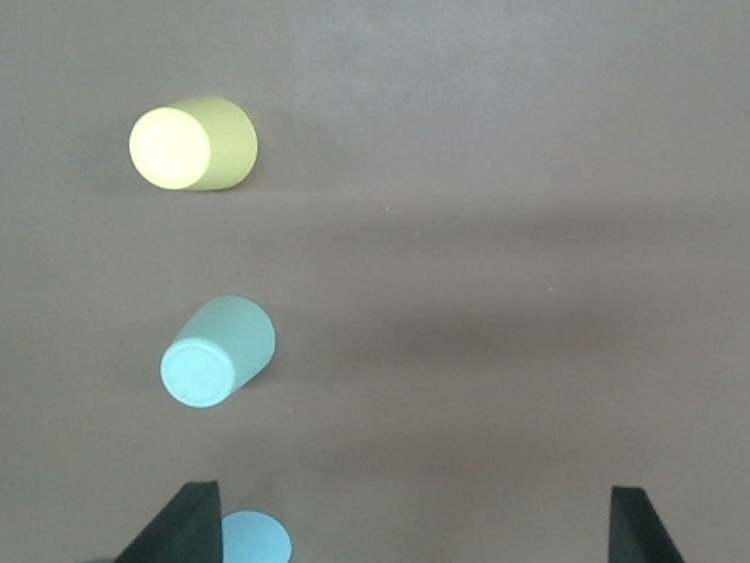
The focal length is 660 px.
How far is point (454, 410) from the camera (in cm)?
59.2
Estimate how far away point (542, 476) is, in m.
0.61
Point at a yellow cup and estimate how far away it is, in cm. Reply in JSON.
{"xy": [198, 142], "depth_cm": 45.7}
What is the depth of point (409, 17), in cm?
51.7
